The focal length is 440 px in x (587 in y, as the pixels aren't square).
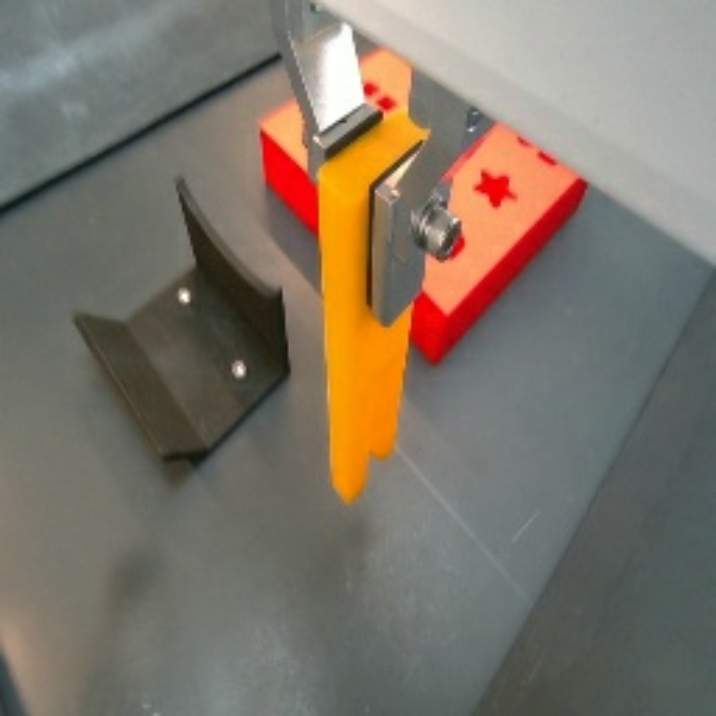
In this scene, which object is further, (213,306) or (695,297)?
(695,297)

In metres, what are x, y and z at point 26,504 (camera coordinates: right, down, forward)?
(-0.220, 0.075, 0.294)

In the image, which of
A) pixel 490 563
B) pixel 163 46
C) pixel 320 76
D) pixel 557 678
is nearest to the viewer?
pixel 320 76

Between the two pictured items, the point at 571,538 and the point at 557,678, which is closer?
the point at 557,678

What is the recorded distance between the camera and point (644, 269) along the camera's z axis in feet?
1.346

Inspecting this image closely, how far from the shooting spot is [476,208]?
36.3 cm

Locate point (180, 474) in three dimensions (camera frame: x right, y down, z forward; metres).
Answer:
(-0.120, 0.062, 0.307)

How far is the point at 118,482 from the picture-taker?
0.993 ft

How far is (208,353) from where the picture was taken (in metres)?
0.343

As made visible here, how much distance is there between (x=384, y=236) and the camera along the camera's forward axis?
0.127 m

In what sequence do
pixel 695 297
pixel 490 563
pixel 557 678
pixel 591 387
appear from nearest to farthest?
pixel 557 678
pixel 490 563
pixel 591 387
pixel 695 297

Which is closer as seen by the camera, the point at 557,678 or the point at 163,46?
the point at 557,678

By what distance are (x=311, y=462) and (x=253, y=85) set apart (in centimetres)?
37.4

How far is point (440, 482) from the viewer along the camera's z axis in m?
0.311

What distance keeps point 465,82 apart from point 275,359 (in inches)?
10.88

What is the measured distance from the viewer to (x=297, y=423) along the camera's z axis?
328 millimetres

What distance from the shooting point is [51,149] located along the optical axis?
42.6 cm

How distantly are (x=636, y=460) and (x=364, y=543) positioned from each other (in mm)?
196

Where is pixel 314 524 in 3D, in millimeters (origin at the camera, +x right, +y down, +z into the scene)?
(-24, 85, 295)

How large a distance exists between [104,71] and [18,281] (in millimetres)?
189

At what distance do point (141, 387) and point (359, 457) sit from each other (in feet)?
0.592

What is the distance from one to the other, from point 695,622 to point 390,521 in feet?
0.546

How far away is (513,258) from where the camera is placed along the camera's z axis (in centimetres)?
36.5
